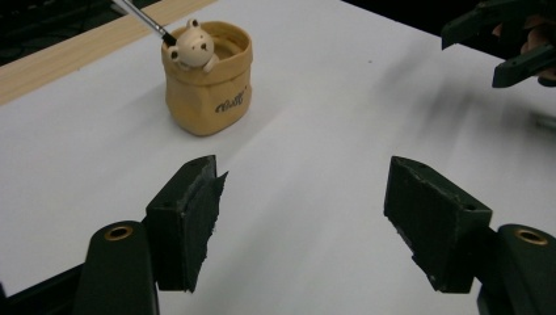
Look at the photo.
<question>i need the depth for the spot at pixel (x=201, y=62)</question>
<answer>About 21 cm.</answer>
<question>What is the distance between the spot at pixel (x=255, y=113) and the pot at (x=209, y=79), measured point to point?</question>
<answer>Around 8 cm, point to point.</answer>
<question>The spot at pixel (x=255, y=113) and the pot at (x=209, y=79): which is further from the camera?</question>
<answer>The spot at pixel (x=255, y=113), I'd say.</answer>
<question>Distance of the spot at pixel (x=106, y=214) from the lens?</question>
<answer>22 cm, roughly.</answer>
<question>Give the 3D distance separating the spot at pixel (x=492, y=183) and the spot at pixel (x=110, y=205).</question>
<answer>It comes to 36 cm.</answer>
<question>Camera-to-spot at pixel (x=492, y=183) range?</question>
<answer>Depth: 29 cm.</answer>
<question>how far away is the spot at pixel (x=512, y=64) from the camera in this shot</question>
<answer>23 cm or so.</answer>
